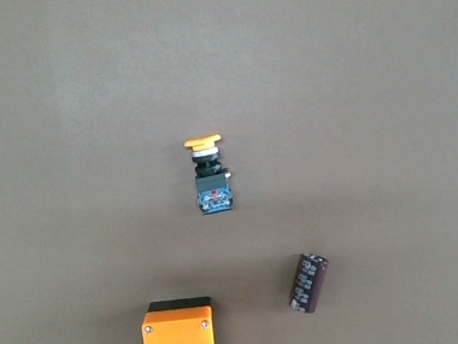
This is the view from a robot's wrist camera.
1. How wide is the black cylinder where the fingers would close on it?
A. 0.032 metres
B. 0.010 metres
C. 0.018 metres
A.
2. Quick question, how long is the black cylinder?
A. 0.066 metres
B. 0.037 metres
A.
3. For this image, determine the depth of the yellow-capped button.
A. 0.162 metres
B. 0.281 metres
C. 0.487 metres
C.
